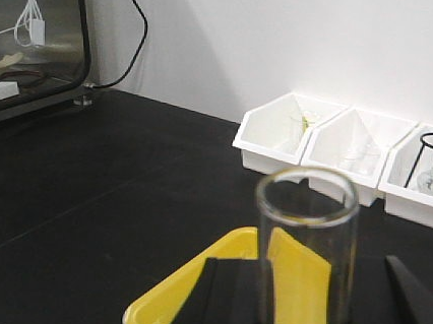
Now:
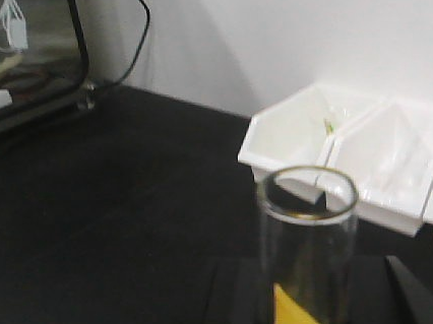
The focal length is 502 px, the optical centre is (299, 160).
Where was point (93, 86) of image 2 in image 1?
[91, 85]
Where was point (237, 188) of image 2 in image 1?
[228, 168]
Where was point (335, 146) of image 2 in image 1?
[313, 136]
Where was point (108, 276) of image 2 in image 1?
[135, 222]
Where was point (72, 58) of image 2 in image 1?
[77, 58]
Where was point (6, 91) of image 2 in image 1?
[14, 83]
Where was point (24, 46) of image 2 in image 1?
[41, 42]
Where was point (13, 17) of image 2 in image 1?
[34, 17]
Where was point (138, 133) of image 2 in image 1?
[134, 125]
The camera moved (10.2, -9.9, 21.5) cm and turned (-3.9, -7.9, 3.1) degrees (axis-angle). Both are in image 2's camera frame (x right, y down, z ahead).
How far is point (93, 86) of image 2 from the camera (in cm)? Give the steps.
In image 1: (91, 85)
Lens distortion: small
Corrected for the turn = (91, 85) rotated by (3.9, 7.9, -3.1) degrees = (162, 63)
Shift in x = 162 − 93 = 69 px
Pixels from centre = 162 − 299 = -137 px
Depth = (focal length × move right − pixels from centre × move ahead) / shift = (502 × 10.2 − (-137) × 21.5) / 69 = (5120.4 − (-2945.5)) / 69 = 8065.9 / 69 = 116.9 cm
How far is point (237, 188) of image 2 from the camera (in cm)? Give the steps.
In image 1: (228, 168)
Lens distortion: small
Corrected for the turn = (228, 168) rotated by (3.9, 7.9, -3.1) degrees = (297, 136)
Shift in x = 297 − 237 = 60 px
Pixels from centre = 297 − 299 = -2 px
Depth = (focal length × move right − pixels from centre × move ahead) / shift = (502 × 10.2 − (-2) × 21.5) / 60 = (5120.4 − (-43)) / 60 = 5163.4 / 60 = 86.1 cm
